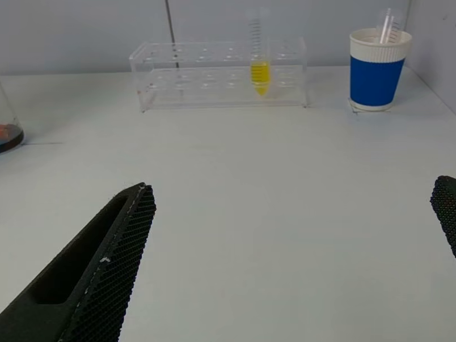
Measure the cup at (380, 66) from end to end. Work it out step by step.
Physical span: about 8.7 cm
Edge pixels: (380, 43), (380, 110)
Span in the image = 110 - 43 = 67 px
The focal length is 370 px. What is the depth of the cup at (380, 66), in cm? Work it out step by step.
Distance from the camera = focal length * physical span / span in the image = 370 * 8.7 / 67 = 48.0 cm
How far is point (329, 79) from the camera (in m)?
0.601
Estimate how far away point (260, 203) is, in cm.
34.5
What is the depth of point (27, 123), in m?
0.499
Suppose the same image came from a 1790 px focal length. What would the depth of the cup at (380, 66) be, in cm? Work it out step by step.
Distance from the camera = focal length * physical span / span in the image = 1790 * 8.7 / 67 = 232.4 cm
